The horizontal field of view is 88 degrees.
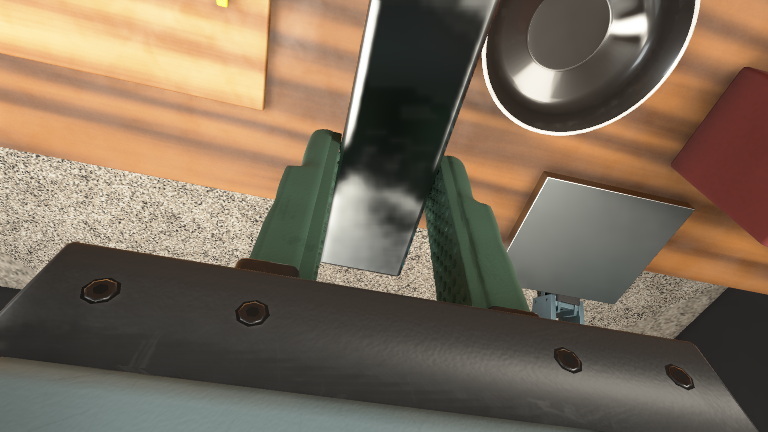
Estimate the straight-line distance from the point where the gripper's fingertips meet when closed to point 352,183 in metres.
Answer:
0.016

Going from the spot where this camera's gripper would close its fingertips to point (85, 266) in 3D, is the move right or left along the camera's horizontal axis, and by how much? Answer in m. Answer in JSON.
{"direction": "left", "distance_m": 0.044}

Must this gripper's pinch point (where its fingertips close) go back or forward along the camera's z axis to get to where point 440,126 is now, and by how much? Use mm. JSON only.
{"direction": "back", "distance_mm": 22}

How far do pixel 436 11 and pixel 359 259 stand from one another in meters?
0.094

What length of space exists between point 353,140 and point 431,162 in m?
0.028

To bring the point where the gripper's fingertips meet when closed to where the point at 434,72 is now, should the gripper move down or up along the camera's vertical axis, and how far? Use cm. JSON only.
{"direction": "up", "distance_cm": 2.4}

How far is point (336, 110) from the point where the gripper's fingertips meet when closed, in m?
0.309

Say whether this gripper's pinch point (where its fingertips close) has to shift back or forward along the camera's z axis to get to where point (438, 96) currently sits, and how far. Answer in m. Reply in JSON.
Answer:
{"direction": "back", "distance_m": 0.028}

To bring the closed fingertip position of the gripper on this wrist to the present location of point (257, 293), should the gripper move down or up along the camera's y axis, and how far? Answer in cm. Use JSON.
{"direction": "down", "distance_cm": 3.1}

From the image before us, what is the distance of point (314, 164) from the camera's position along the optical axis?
0.396 feet

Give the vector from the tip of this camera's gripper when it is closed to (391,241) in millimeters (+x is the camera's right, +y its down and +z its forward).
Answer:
(3, 29, 6)

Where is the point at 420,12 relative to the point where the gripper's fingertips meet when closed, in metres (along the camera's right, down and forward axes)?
(0.010, -0.037, -0.041)

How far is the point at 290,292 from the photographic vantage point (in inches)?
2.49

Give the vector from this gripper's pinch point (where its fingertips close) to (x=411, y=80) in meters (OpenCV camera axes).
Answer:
(0.008, -0.022, -0.031)

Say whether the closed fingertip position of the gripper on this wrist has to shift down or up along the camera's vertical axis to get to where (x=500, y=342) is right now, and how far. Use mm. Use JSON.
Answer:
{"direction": "down", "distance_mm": 39}

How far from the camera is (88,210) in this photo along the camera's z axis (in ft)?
5.552

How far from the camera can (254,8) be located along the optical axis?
0.372m

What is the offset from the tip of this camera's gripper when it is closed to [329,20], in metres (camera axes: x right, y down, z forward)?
(-0.053, -0.170, 0.235)

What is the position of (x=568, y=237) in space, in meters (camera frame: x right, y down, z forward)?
(0.240, 0.028, 0.523)

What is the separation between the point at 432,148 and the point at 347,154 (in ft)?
0.094
